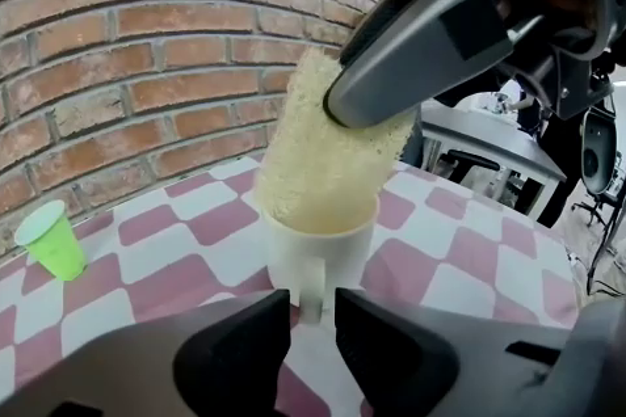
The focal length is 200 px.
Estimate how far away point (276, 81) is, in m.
0.40
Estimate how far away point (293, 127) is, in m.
0.09
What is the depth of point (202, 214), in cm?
26.0
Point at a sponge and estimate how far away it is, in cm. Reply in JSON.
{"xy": [323, 172], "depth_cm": 10.5}
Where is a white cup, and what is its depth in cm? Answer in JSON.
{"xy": [341, 258], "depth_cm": 12.2}
